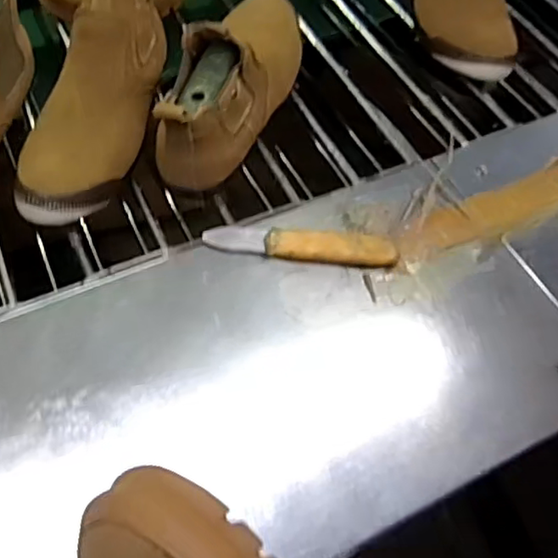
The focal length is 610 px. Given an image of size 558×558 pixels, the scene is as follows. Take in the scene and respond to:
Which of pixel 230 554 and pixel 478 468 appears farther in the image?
pixel 478 468

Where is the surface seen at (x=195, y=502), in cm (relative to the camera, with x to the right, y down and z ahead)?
(-4.7, 11.3, 35.0)

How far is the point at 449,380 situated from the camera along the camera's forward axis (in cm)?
51.2

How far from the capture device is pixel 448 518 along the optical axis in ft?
3.894

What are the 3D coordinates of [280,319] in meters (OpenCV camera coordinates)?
(-0.002, 0.028, 0.508)

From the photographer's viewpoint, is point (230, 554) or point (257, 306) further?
point (257, 306)

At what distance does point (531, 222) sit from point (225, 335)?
0.308 metres

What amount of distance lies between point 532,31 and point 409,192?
366mm

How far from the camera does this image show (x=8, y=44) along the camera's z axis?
1.636 ft

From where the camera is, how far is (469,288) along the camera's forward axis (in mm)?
558

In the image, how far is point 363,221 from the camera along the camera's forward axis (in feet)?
1.859

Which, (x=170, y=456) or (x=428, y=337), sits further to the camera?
(x=428, y=337)

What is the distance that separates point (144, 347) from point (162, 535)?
0.168 metres

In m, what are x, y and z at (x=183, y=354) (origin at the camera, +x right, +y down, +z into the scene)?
(-0.075, 0.055, 0.482)

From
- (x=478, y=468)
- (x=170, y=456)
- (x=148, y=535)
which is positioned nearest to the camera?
(x=148, y=535)

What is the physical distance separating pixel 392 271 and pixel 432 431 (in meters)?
0.126

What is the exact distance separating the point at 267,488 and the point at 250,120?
31.3 centimetres

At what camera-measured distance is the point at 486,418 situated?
0.508 m

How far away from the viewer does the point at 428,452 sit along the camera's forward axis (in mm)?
488

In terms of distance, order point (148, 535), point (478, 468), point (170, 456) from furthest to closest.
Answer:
point (478, 468), point (170, 456), point (148, 535)

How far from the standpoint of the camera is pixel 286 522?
444 millimetres

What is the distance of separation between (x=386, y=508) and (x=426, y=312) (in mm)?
151

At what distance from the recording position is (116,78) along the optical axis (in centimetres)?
52.1
